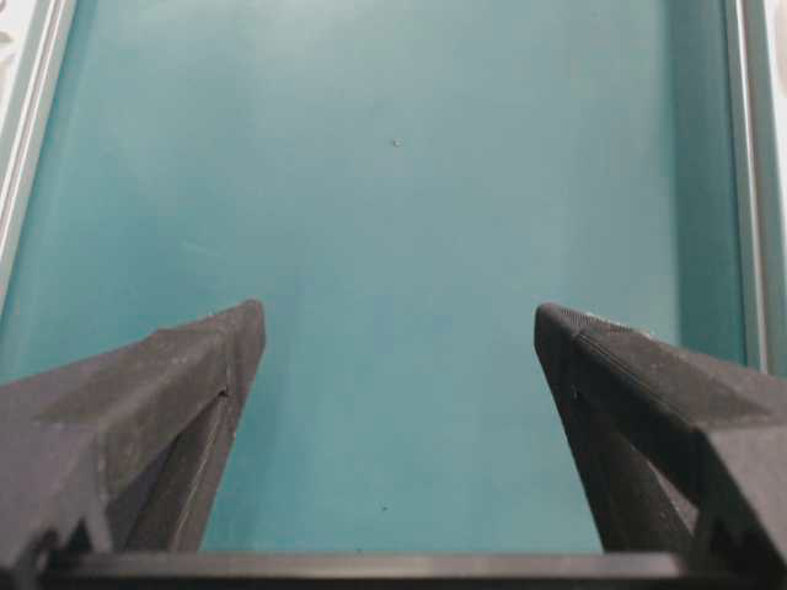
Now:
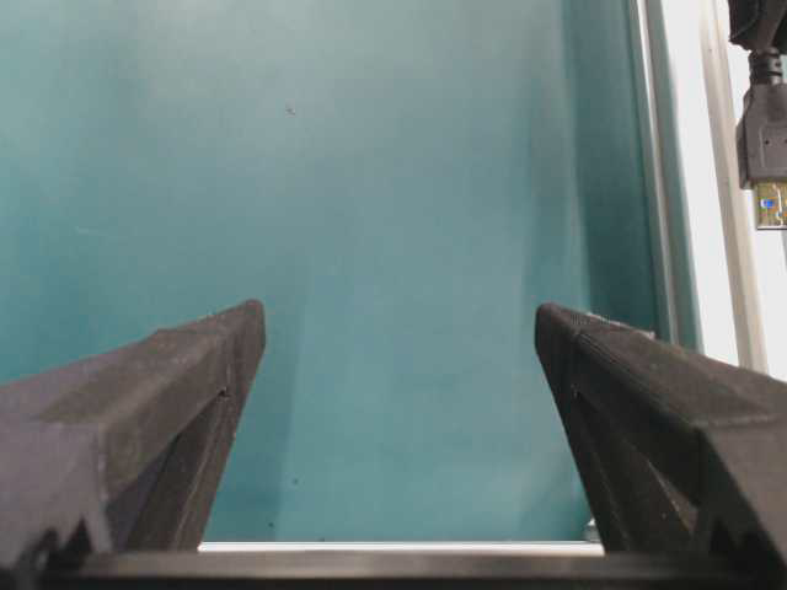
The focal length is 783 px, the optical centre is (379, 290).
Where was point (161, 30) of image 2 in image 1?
[271, 55]
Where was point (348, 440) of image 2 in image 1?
[436, 474]
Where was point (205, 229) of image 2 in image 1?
[306, 254]
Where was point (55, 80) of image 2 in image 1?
[167, 98]
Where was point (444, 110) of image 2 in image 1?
[544, 152]
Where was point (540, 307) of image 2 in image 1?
on the gripper
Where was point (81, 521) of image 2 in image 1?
on the gripper
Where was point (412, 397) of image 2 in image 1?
[501, 436]
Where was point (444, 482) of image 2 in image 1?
[529, 523]
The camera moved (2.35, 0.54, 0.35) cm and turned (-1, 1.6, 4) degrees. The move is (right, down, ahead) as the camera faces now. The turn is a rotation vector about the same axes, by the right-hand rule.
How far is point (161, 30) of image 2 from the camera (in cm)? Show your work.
Match in image 1: (271, 55)
Lens distortion: small
With the camera's turn undone = (271, 55) rotated by (1, -1.6, -4) degrees = (231, 48)
Parallax in x = 231 − 161 = 70 px
Pixels from centre = 231 − 379 = -148 px
Depth = (focal length × move right − pixels from centre × move ahead) / parallax = (783 × 2.35 − (-148) × 0.35) / 70 = (1840.05 − (-51.8)) / 70 = 1891.85 / 70 = 27.0 cm
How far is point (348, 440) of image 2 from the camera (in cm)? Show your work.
Match in image 1: (436, 474)
Lens distortion: small
With the camera's turn undone = (436, 474) rotated by (1, -1.6, -4) degrees = (426, 456)
Parallax in x = 426 − 348 = 78 px
Pixels from centre = 426 − 379 = 47 px
Depth = (focal length × move right − pixels from centre × move ahead) / parallax = (783 × 2.35 − 47 × 0.35) / 78 = (1840.05 − 16.45) / 78 = 1823.6 / 78 = 23.4 cm
